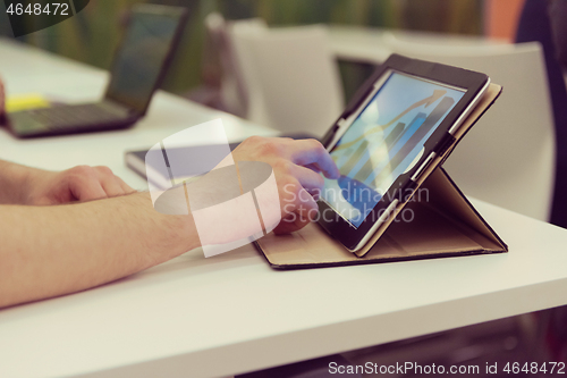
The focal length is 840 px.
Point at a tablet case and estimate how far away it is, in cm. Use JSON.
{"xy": [404, 229], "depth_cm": 80.0}
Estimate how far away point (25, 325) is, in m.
0.679
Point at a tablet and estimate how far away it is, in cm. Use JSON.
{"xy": [392, 141], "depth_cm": 78.3}
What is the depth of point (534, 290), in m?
0.714
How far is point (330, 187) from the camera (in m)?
0.839
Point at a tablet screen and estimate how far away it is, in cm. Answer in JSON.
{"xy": [386, 142], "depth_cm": 79.1}
